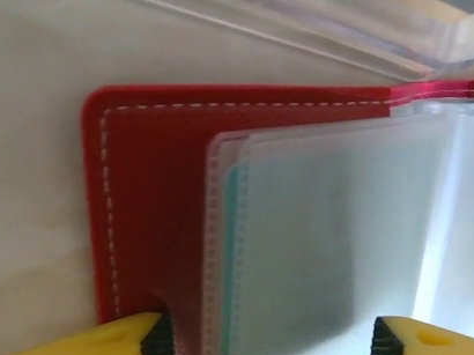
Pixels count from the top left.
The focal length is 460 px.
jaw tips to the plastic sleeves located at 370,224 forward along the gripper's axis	2.0 centimetres
